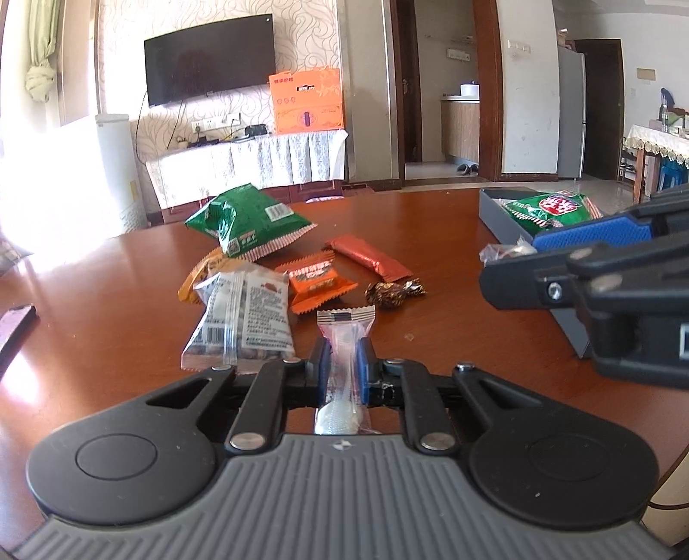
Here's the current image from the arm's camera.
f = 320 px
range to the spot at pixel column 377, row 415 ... 17 centimetres
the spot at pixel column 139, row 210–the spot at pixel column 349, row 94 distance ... 172 centimetres
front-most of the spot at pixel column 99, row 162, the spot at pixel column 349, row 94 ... the spot at pixel column 99, row 162
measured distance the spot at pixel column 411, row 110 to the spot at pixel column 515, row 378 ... 384 centimetres
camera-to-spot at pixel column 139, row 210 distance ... 193 centimetres
